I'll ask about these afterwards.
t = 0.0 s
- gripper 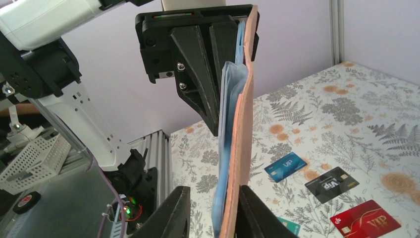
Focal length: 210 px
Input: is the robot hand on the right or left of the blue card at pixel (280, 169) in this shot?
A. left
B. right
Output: A
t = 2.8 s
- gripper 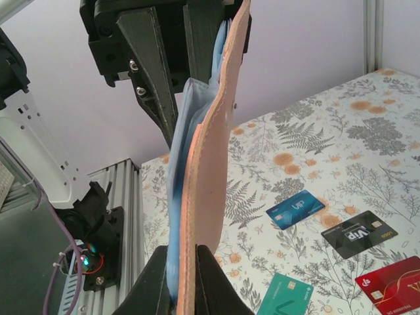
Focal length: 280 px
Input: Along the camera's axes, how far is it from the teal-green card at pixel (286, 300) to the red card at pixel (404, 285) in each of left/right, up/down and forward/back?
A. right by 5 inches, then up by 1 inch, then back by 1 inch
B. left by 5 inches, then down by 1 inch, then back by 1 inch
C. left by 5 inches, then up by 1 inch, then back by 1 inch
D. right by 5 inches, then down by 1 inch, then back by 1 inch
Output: A
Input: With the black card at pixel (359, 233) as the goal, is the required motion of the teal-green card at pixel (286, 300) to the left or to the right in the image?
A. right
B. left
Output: A
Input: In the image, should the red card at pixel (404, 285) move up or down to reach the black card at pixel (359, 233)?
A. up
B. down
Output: A
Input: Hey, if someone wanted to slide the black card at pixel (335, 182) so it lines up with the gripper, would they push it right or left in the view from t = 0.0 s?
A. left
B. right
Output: A
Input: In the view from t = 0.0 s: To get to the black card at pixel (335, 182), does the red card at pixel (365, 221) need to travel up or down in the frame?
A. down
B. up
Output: B
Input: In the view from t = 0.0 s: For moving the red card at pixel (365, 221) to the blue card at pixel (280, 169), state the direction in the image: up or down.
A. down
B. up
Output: B
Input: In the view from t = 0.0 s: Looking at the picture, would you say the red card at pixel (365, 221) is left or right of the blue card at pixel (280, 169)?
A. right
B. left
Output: A
